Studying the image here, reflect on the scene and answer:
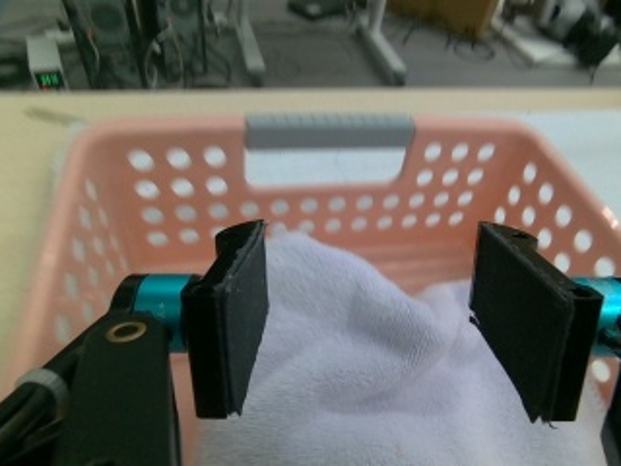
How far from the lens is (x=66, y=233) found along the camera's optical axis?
0.459ft

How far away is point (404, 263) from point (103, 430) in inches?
8.42

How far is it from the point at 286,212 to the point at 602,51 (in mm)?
2479

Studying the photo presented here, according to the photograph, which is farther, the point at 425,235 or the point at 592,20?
the point at 592,20

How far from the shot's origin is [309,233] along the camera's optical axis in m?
0.23

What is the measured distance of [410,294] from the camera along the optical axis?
237 millimetres

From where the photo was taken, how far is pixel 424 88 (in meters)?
1.72

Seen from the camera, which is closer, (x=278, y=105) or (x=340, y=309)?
(x=340, y=309)

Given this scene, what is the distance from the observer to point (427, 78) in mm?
1779

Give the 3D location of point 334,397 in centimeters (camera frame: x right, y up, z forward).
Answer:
(1.1, -7.4, 19.0)

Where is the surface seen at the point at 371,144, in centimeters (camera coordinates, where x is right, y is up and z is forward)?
(3.0, 4.3, 20.3)

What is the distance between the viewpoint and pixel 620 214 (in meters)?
0.31

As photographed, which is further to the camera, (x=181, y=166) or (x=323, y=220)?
(x=323, y=220)

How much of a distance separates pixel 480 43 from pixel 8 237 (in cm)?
232.3

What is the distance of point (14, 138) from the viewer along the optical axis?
1.036 feet

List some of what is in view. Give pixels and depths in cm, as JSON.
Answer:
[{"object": "white cloth", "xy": [375, 358], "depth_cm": 20.2}]

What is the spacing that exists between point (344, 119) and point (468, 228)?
108 mm

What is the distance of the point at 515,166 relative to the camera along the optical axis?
0.21m
